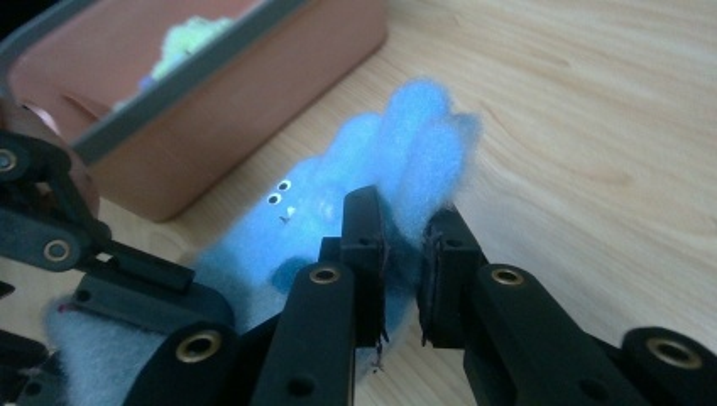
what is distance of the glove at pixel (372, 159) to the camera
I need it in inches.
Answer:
4.2
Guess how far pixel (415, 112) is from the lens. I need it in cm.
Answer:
10.7
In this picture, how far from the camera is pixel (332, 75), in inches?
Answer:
11.1
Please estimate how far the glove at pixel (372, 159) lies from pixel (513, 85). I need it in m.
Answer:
0.183
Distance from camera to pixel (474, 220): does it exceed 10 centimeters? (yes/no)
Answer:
yes
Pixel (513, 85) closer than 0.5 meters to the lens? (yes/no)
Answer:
yes
